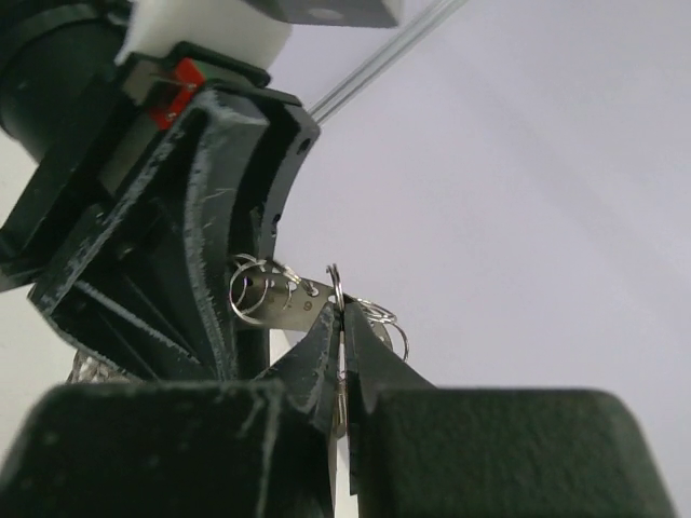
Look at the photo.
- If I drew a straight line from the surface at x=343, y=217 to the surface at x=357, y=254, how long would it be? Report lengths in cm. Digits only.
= 8
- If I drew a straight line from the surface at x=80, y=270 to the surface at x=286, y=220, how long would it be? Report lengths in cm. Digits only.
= 75
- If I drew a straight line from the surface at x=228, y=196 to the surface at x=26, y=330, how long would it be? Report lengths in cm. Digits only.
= 36
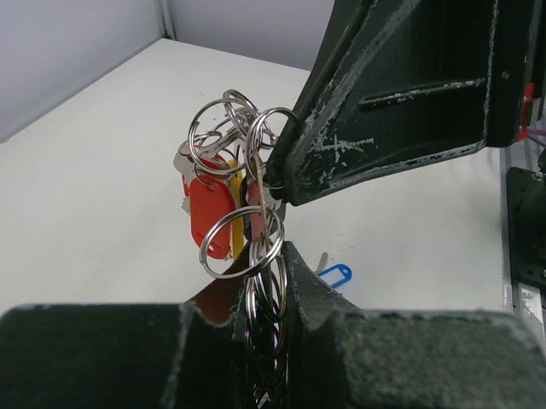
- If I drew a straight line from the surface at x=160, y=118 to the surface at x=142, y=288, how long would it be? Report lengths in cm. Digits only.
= 31
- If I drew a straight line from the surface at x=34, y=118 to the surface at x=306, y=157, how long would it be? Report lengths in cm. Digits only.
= 63
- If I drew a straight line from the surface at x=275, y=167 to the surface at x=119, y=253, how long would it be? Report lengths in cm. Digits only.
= 34
